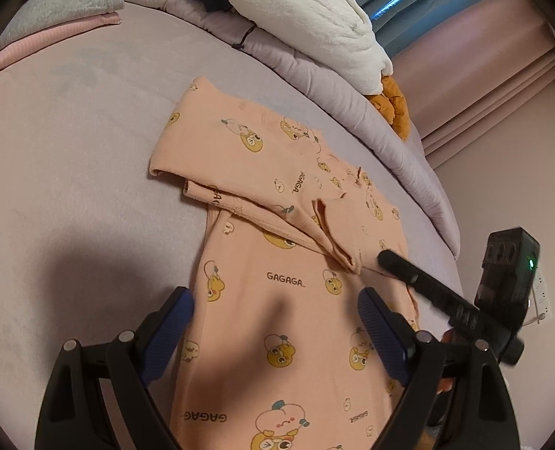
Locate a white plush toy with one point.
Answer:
(315, 24)

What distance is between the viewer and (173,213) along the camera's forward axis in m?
0.141

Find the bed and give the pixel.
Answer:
(74, 153)

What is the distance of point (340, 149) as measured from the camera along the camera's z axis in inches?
15.11

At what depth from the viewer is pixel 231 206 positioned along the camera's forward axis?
0.161 meters

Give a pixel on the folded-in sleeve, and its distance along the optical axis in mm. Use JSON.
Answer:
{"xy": [337, 227], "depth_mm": 216}

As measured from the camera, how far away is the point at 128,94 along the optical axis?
153 mm

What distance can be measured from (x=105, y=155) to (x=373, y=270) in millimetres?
301

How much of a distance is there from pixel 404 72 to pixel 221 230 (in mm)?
1398

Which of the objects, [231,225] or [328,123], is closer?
[231,225]

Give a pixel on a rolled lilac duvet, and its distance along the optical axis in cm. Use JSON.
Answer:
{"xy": [315, 69], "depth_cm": 39.2}

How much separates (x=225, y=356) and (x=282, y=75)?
0.481 m

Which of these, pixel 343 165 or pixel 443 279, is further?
pixel 443 279

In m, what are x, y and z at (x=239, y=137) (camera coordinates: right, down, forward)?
(-0.033, -0.077, 0.187)

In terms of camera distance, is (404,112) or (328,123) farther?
(404,112)

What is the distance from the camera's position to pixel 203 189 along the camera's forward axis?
0.494 feet

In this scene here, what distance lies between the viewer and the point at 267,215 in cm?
17.9

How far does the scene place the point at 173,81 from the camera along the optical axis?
19.9 cm

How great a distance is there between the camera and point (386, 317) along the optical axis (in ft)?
0.273

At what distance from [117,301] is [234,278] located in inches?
3.02

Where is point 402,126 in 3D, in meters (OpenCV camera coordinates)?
(0.430, -0.345, 0.648)

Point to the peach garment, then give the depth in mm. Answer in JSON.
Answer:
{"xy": [296, 319], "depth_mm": 160}
